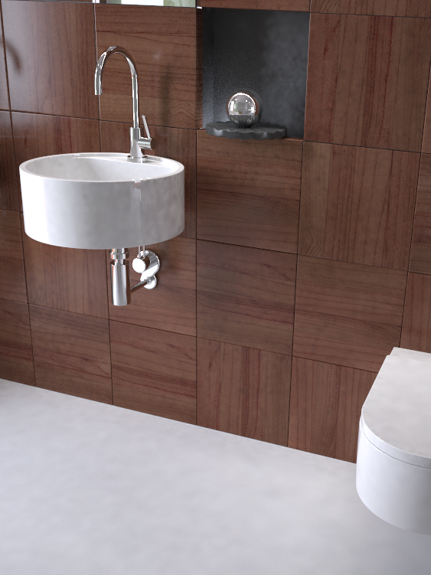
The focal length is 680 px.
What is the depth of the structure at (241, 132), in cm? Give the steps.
Edge pixels: (205, 128), (286, 132)
True size ≈ 22.0 cm
Size in the image = √((286 - 205)² + (132 - 128)²) = 81 px
Distance from the camera = focal length · true size / size in the image = 680 · 22.0 / 81 = 184.7 cm
